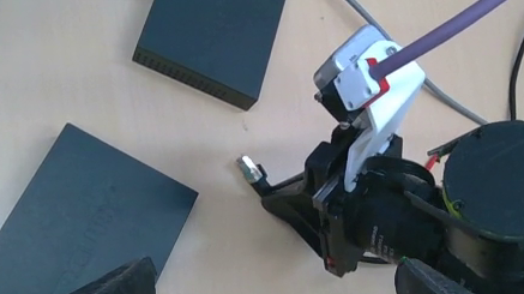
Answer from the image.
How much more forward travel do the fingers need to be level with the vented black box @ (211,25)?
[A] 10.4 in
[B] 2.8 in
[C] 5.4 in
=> A
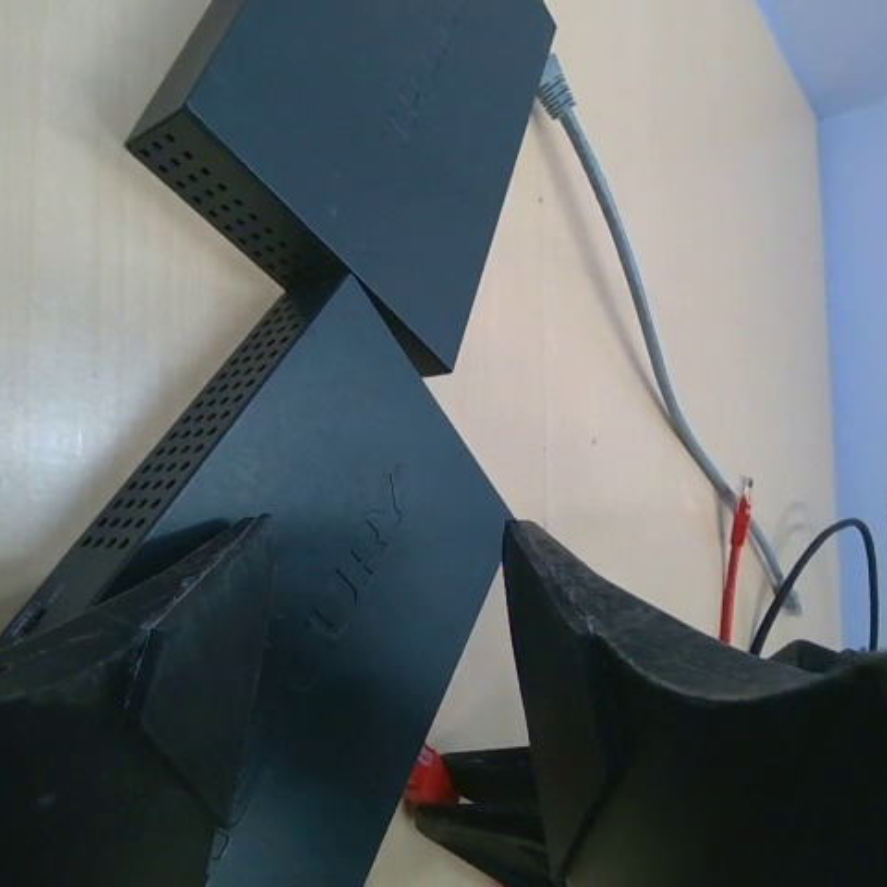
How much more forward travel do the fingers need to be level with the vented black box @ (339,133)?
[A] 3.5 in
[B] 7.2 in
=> A
